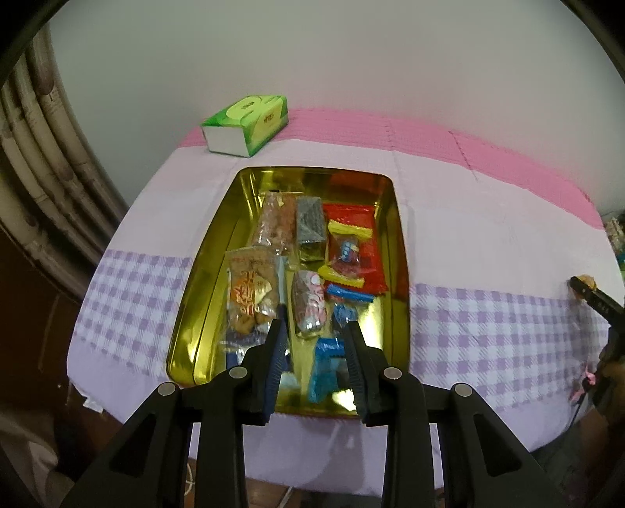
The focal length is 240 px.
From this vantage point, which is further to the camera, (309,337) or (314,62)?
(314,62)

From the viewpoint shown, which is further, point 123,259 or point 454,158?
point 454,158

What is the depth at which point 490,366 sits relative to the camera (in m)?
0.178

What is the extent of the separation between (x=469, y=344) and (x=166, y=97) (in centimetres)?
74.1

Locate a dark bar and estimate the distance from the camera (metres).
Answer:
[311, 226], 0.224 metres

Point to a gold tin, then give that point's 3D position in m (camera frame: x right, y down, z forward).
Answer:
(202, 281), at (-0.099, 0.015, 0.200)

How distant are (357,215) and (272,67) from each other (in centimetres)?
38.1

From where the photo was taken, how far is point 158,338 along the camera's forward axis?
20.0 centimetres

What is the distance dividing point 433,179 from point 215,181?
0.327m

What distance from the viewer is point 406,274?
0.182 meters

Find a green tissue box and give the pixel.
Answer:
[245,122]

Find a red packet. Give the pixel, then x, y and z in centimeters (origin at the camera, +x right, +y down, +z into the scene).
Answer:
(367,243), at (5.5, -2.2, 24.0)

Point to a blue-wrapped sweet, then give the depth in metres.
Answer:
(325, 367), 0.175 metres

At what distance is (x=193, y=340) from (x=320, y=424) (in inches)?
5.00

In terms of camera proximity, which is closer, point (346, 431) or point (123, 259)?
point (346, 431)

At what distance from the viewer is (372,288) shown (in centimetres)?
21.8

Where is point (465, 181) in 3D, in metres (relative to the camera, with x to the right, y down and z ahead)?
(0.251, -0.137, 0.323)

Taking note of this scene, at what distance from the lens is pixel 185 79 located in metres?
0.366

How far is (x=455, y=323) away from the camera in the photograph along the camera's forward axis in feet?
0.672

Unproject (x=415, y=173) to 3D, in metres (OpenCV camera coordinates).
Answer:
(0.155, -0.139, 0.326)

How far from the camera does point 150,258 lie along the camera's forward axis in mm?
250

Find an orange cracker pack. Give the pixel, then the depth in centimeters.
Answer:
(250, 288), 18.8 centimeters

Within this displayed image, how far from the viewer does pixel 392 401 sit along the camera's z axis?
64 millimetres
